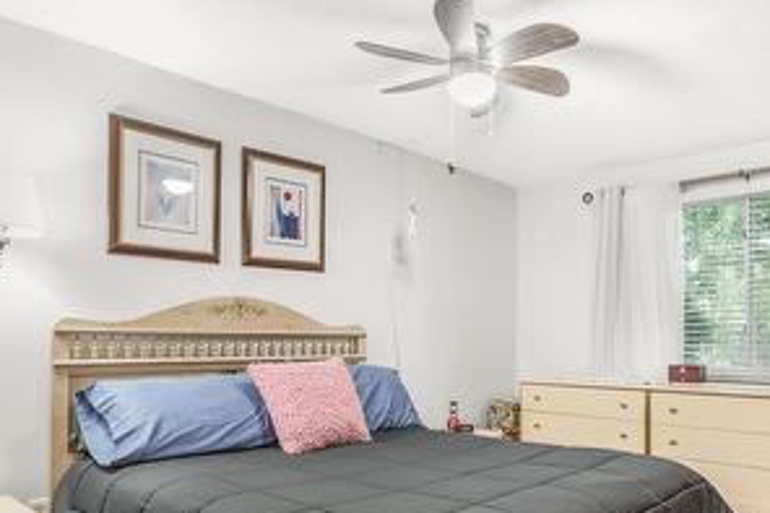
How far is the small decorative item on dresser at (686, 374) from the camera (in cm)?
414.8
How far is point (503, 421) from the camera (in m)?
4.869
